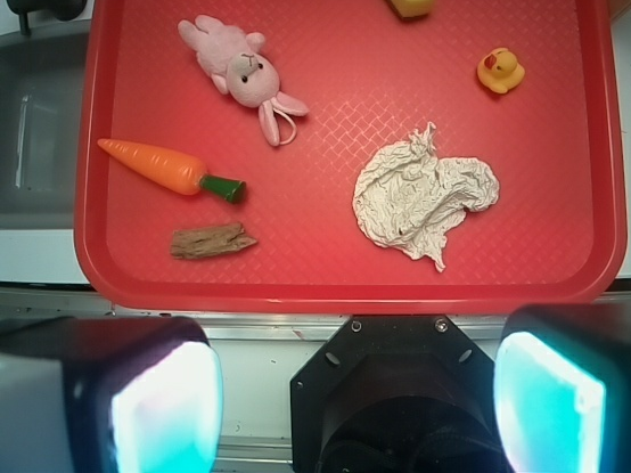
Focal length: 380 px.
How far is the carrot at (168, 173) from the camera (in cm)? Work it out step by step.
True size ~ 2.8 cm
Endpoints: (164, 187), (177, 151)
Size in the image = sqrt((177 - 164)**2 + (187 - 151)**2) = 38 px
Depth = focal length * true size / size in the image = 380 * 2.8 / 38 = 28.0 cm
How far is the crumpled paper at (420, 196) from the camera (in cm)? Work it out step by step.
True size ~ 8.3 cm
Endpoints: (381, 247), (451, 157)
Size in the image = sqrt((451 - 381)**2 + (247 - 157)**2) = 114 px
Depth = focal length * true size / size in the image = 380 * 8.3 / 114 = 27.7 cm
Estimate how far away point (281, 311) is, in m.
0.274
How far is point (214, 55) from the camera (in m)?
0.271
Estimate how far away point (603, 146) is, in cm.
27.4
